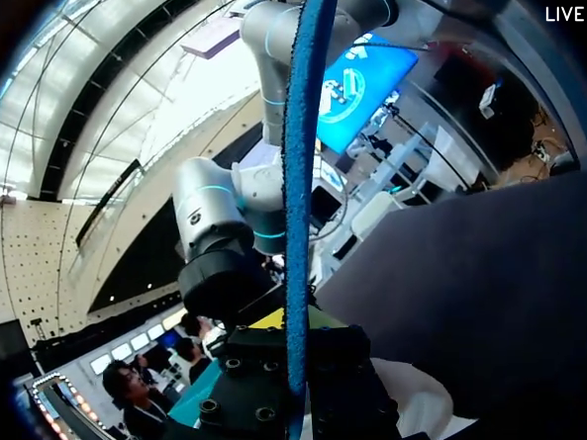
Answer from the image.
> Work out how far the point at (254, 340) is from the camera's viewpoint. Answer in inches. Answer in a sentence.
Relative to the camera, the point at (254, 340) sits at a depth of 2.9 inches.
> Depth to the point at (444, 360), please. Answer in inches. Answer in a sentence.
The distance between the lens and the point at (444, 360) is 5.5 inches.
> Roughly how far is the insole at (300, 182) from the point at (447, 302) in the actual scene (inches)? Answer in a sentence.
The insole at (300, 182) and the point at (447, 302) are 11.1 inches apart.
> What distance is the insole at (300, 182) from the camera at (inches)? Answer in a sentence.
From the viewpoint of this photo, the insole at (300, 182) is 2.2 inches away.
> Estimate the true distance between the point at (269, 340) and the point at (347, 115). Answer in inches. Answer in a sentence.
A straight line from the point at (269, 340) to the point at (347, 115) would be 62.4 inches long.
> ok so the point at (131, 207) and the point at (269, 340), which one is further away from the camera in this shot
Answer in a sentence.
Between the point at (131, 207) and the point at (269, 340), the object deeper in the scene is the point at (131, 207).
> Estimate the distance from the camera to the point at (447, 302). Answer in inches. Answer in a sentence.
In this image, the depth of the point at (447, 302) is roughly 8.2 inches.
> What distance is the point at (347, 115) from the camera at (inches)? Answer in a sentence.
The distance from the camera to the point at (347, 115) is 53.9 inches.
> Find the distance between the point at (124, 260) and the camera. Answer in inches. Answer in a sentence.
The distance between the lens and the point at (124, 260) is 196.7 inches.
